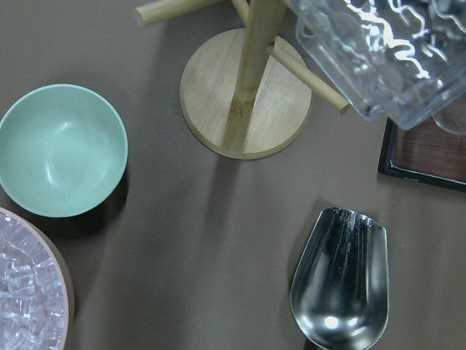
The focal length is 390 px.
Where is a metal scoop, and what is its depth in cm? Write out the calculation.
Location: (341, 280)
Opposite edges: (291, 300), (387, 300)
Apparent span = 387 − 291 = 96 px
Real span ≈ 9.6 cm
Depth = focal length × real span / apparent span = 390 × 9.6 / 96 = 39.0 cm
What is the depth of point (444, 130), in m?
0.43
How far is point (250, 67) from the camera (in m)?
0.34
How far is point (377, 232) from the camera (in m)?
0.41
